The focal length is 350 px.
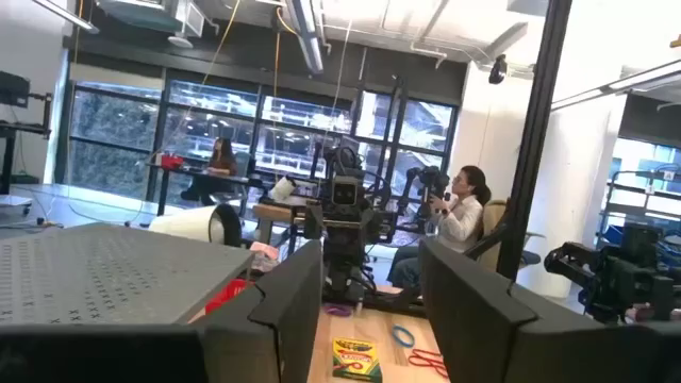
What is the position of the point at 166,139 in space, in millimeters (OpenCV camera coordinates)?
(-2170, -677, 4222)

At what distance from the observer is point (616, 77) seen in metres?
3.143

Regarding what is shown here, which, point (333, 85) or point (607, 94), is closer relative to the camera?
point (607, 94)

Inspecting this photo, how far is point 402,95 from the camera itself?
13.879ft

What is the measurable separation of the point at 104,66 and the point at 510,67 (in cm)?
494.0

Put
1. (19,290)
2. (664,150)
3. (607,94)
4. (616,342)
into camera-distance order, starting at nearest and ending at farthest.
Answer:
(616,342) → (19,290) → (607,94) → (664,150)

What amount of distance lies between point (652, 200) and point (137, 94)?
6.147m

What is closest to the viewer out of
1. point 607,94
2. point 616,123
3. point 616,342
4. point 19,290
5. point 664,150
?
point 616,342

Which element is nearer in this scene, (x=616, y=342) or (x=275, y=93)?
(x=616, y=342)

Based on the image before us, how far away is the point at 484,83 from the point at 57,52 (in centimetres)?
515.8

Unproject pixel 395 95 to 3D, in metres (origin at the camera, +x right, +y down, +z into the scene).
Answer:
(0.646, -1.224, 4.233)

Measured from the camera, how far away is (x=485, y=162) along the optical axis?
4099mm

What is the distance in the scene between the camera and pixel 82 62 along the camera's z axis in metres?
4.271

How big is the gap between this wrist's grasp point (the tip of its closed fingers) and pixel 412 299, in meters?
0.715

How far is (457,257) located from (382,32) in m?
4.406

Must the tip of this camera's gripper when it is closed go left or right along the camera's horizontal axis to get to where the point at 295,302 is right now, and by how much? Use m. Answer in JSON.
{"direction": "left", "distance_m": 0.019}

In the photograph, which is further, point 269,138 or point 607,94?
point 269,138

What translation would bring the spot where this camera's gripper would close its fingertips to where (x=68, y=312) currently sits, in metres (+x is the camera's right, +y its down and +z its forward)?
(-0.197, 0.061, 0.123)

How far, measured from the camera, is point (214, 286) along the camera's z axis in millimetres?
330

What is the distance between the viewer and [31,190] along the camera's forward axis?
4.098 metres

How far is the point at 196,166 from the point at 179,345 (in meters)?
4.409

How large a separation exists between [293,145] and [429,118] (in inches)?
67.09

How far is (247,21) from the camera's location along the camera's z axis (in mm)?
4189

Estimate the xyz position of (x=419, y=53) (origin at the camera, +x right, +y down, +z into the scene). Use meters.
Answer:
(0.942, -1.727, 4.202)

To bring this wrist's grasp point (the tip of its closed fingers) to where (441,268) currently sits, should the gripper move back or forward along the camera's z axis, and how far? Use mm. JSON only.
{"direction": "back", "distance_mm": 23}

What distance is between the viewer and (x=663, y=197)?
3777 mm

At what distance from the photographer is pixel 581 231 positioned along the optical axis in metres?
3.514
